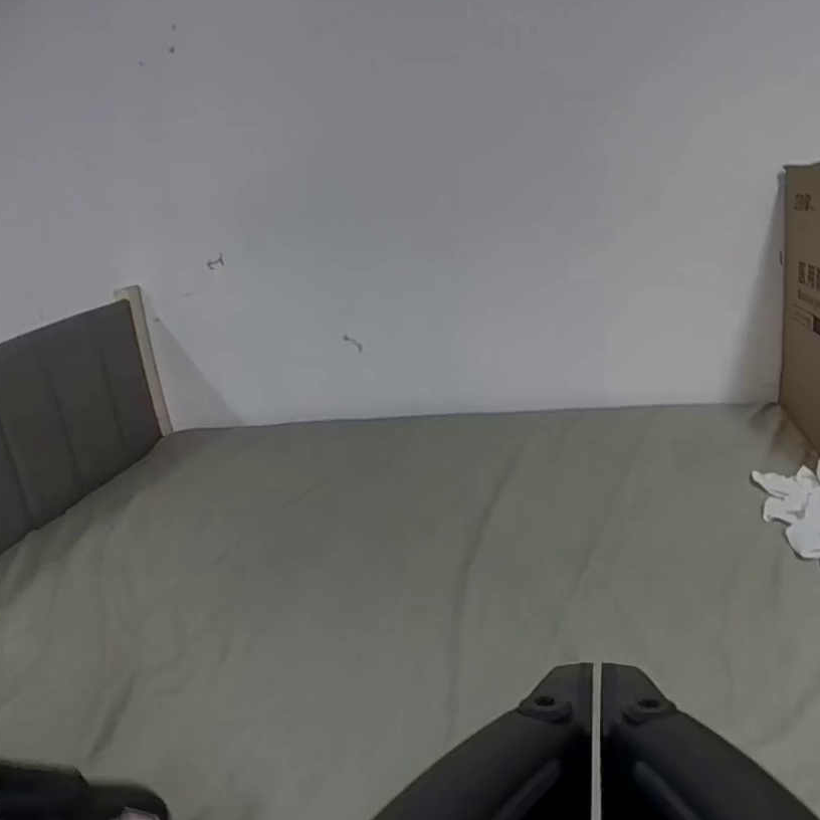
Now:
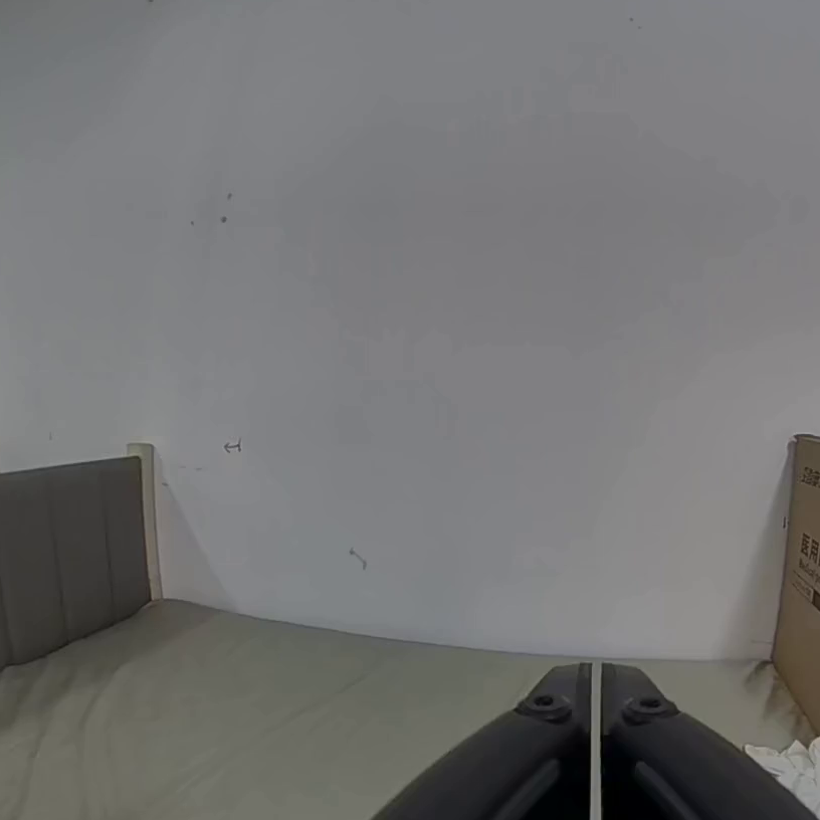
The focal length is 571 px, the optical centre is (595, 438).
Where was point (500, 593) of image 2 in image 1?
[497, 353]
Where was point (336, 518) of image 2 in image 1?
[325, 306]
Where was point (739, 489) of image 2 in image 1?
[730, 223]
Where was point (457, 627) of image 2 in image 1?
[459, 395]
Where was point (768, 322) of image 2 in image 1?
[745, 53]
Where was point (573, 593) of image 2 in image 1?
[570, 343]
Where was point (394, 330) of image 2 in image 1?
[357, 109]
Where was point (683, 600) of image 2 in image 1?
[683, 342]
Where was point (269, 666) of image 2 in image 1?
[277, 461]
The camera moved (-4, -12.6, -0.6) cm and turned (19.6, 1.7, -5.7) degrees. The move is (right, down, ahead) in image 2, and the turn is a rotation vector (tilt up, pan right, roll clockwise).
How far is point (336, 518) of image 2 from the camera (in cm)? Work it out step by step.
Match in image 1: (325, 306)
Lens distortion: too large to triangulate
Depth by eye ≈ 117.5 cm
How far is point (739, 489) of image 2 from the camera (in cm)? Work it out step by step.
Match in image 1: (730, 223)
Lens distortion: too large to triangulate
Depth by eye ≈ 117.8 cm
